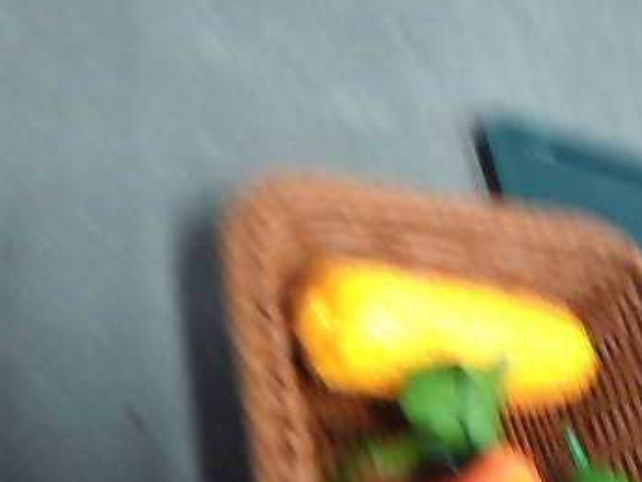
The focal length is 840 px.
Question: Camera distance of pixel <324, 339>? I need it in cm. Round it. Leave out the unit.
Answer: 28

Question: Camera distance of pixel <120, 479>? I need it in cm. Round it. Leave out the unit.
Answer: 28

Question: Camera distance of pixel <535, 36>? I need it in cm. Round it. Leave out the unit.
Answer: 57

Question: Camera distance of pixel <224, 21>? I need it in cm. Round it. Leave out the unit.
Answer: 44

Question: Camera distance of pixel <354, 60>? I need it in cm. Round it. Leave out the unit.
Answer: 47

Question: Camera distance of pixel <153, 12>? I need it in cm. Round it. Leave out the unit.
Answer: 42

